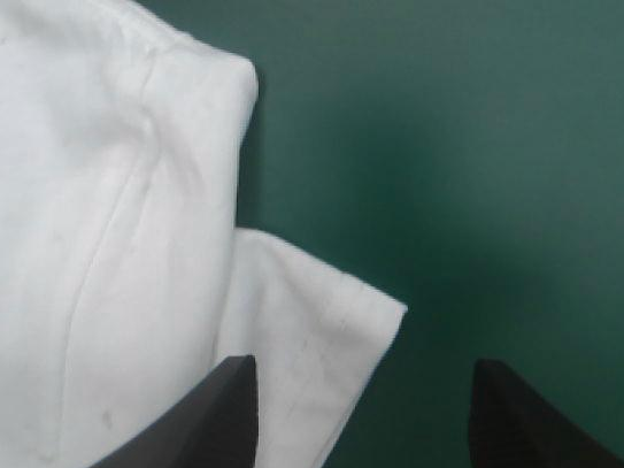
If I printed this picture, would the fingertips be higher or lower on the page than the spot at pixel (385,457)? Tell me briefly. The fingertips are higher in the picture.
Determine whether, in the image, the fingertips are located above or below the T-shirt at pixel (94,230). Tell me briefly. The fingertips appear below the T-shirt at pixel (94,230) in the image.
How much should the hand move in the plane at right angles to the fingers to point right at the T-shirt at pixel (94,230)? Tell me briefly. Approximately 79 mm to the left and 19 mm up.
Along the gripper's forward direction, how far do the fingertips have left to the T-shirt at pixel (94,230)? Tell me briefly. Looks like 56 mm.
